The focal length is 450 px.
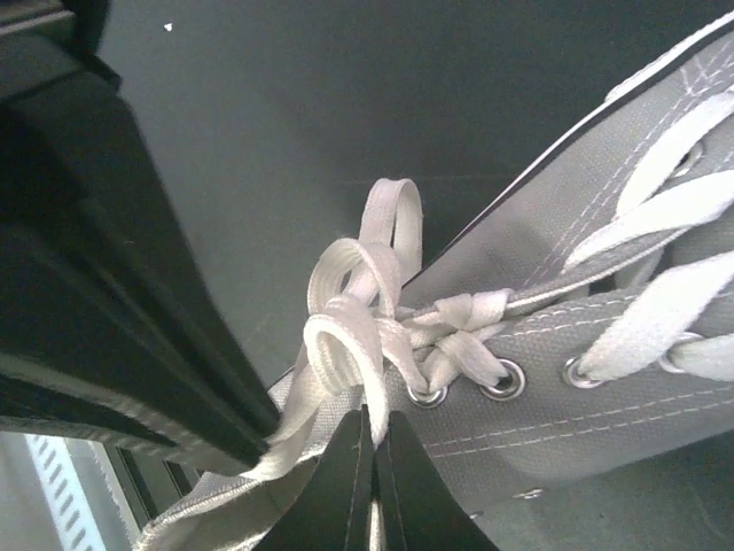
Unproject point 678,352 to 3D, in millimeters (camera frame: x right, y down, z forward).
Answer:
(57, 14, 80)

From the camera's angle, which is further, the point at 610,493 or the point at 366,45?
the point at 366,45

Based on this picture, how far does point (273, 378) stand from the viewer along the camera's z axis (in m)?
0.202

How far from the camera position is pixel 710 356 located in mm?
78

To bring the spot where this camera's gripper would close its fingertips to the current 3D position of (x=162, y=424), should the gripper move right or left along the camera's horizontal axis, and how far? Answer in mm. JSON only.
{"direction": "left", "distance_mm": 41}

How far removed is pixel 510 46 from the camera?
0.518 ft

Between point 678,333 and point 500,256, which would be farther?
point 500,256

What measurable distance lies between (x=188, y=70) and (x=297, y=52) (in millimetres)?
82

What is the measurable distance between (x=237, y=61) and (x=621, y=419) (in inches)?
9.19

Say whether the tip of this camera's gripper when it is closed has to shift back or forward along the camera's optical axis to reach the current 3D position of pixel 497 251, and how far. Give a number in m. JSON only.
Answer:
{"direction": "forward", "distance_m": 0.028}

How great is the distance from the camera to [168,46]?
0.268 meters

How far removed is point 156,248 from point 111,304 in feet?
0.044

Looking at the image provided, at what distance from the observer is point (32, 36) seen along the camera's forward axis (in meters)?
0.083

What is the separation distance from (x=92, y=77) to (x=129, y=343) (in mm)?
49

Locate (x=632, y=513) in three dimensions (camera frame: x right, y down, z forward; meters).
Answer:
(0.078, 0.068, 0.128)

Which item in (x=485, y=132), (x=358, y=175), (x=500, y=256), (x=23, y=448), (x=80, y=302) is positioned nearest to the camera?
(x=80, y=302)

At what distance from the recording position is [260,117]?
221mm

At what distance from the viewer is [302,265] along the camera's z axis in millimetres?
199

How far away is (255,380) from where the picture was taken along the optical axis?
3.90 inches

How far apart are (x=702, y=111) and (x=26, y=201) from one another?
0.129 m

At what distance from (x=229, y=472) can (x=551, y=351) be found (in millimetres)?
74

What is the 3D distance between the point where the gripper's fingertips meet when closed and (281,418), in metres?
0.023

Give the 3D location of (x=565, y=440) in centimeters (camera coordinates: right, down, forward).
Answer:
(4.2, 3.4, 9.2)

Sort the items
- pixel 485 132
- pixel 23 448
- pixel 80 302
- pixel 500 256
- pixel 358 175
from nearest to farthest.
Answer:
pixel 80 302 < pixel 500 256 < pixel 485 132 < pixel 358 175 < pixel 23 448

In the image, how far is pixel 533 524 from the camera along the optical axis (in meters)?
0.141

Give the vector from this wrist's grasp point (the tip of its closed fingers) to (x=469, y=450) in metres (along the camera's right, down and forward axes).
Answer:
(0.020, 0.004, 0.001)

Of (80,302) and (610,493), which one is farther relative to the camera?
(610,493)
